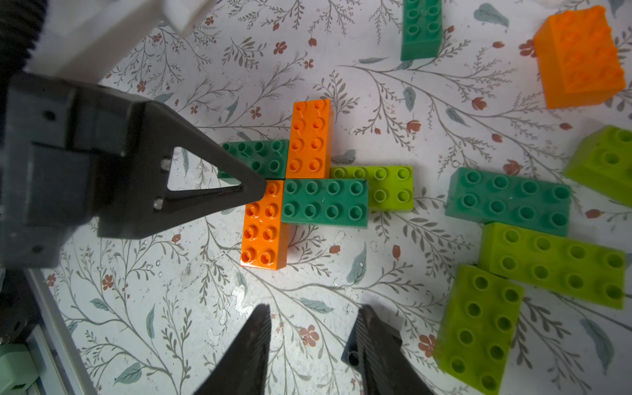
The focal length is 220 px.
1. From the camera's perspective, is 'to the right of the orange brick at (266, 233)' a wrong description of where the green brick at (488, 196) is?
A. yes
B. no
B. no
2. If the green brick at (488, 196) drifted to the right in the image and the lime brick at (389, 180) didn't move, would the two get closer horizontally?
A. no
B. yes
A. no
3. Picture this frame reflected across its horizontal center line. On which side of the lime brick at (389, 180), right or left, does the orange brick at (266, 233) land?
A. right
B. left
B. left
